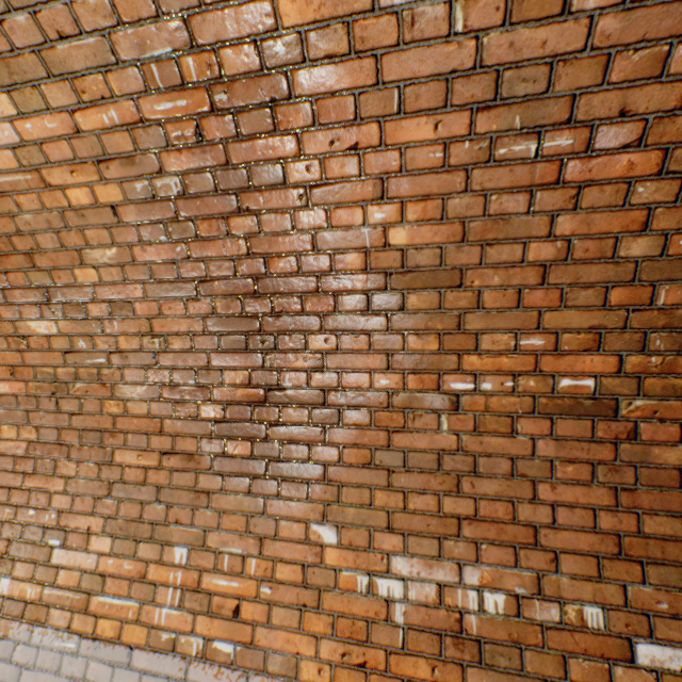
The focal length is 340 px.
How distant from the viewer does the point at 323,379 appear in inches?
65.8

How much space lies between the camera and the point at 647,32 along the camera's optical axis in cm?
99

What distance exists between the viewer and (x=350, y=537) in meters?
1.61

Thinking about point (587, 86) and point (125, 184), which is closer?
point (587, 86)

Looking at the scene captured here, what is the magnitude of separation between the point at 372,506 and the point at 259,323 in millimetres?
1034

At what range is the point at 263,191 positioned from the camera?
4.71 feet

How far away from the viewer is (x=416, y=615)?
4.89ft

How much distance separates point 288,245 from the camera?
4.99 feet

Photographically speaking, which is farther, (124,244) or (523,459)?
(124,244)

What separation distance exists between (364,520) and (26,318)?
221 centimetres

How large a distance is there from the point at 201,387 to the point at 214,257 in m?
0.69

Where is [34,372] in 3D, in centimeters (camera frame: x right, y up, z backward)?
(-185, -19, -205)

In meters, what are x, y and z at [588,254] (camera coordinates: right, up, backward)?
(0.95, 0.33, -1.30)

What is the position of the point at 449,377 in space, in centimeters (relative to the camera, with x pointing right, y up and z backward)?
(49, -17, -154)

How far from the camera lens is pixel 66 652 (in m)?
1.75

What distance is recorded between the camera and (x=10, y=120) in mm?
1450

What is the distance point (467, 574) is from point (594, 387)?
0.97m

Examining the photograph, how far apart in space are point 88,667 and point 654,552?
2666mm

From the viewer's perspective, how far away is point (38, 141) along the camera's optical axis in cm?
149

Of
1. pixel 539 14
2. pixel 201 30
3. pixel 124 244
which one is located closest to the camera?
pixel 539 14

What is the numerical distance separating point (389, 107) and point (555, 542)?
1848mm

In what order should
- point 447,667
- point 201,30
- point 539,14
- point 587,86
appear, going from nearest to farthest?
point 539,14 < point 587,86 < point 201,30 < point 447,667

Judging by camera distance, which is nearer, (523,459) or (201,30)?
(201,30)
